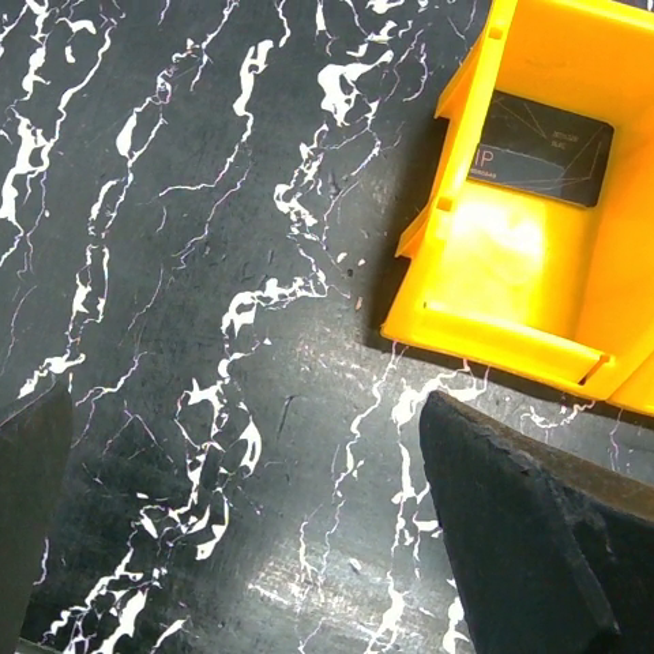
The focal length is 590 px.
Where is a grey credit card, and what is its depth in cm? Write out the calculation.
Position in the image: (544, 146)
Edges: (532, 192), (553, 108)
Apparent size = sqrt((553 - 532)^2 + (192 - 108)^2) = 87 px
True size ≈ 5.3 cm
Depth = focal length * true size / apparent size = 590 * 5.3 / 87 = 35.9 cm
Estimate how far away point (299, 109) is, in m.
0.35
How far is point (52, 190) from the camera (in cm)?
34.5
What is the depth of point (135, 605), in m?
0.31
